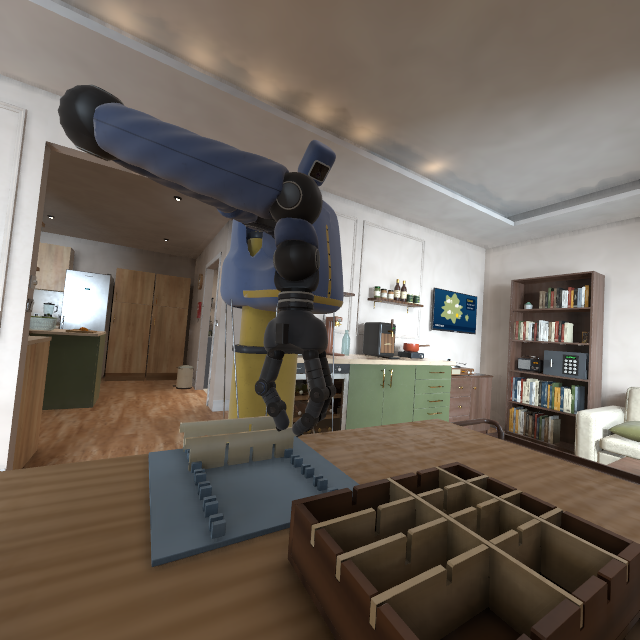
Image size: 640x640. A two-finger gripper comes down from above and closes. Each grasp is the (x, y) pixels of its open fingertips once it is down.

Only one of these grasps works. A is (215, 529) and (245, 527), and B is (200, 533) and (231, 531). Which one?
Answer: B

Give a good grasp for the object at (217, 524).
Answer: [[199, 533], [233, 526]]

